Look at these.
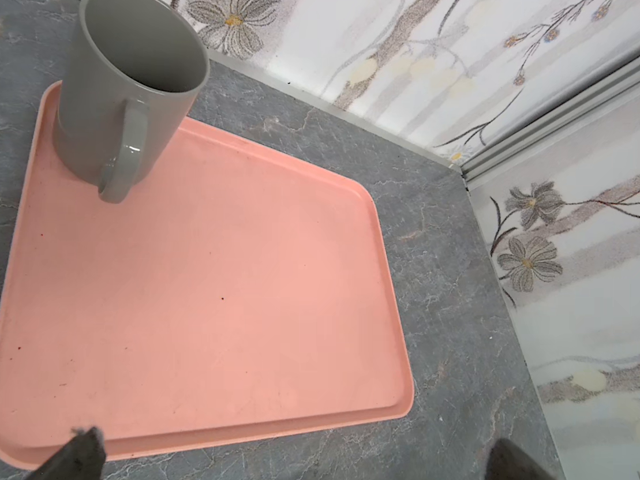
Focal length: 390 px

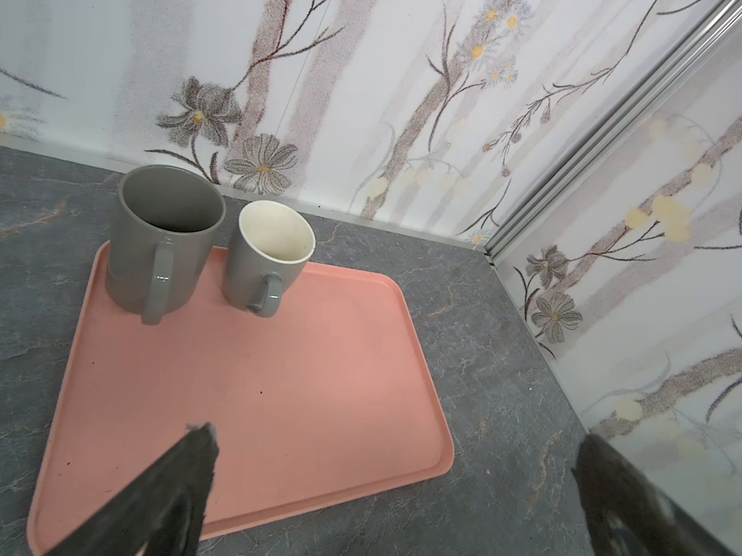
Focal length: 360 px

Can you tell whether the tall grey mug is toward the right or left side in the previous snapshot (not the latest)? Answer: left
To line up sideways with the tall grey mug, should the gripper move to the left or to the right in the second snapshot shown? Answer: left
